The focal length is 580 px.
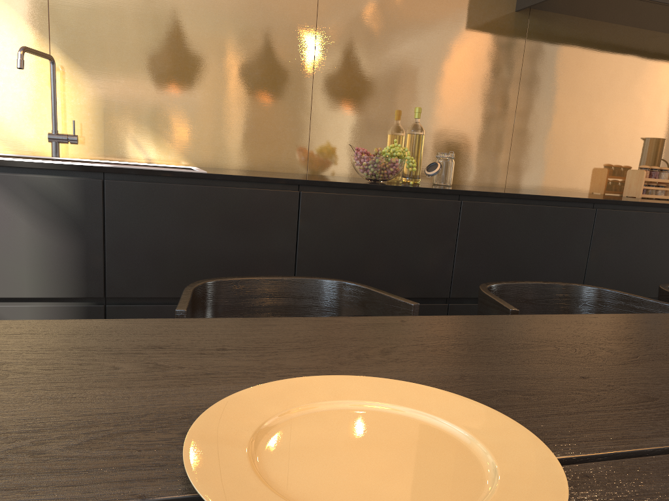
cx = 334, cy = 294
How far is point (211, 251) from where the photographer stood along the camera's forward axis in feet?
6.37

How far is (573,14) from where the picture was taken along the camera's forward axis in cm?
287

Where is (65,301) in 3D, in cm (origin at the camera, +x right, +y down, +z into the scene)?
(-87, 2, 186)

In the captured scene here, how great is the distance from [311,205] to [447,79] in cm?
124

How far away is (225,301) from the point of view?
4.45 ft

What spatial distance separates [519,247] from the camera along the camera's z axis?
2304mm

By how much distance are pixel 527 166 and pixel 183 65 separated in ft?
5.83

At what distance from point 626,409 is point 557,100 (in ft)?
8.70

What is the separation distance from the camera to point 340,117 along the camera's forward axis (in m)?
2.67

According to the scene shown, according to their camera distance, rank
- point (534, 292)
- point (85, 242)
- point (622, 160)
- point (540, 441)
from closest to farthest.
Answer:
point (540, 441) < point (534, 292) < point (85, 242) < point (622, 160)

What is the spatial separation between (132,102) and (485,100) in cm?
166

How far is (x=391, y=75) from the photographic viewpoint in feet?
8.85

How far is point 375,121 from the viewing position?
2.73m

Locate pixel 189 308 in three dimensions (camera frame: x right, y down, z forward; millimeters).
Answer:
(-281, 28, 1119)

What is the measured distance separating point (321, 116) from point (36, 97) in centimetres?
118

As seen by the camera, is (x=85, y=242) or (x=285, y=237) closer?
(x=85, y=242)

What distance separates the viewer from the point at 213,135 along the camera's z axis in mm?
2525

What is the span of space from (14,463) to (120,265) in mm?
1439

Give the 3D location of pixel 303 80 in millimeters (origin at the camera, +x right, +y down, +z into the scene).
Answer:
(-139, -956, 2585)

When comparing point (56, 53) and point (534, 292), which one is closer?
point (534, 292)

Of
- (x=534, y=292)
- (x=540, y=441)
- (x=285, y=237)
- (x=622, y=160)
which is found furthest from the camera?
(x=622, y=160)

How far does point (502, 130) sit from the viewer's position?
116 inches
